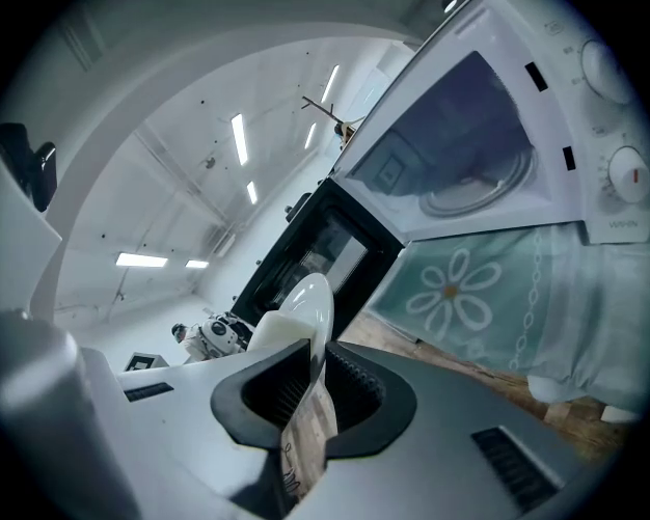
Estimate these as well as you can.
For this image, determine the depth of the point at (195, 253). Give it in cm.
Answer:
376.7 cm
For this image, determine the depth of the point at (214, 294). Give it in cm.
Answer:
442.3 cm
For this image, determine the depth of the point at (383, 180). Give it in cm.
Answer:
35.2 cm
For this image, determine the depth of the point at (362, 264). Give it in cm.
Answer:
34.3 cm
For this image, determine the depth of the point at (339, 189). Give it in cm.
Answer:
30.2 cm
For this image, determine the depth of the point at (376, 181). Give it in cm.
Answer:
34.4 cm
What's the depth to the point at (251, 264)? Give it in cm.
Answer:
456.7 cm
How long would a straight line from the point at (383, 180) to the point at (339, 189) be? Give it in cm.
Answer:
13.8 cm
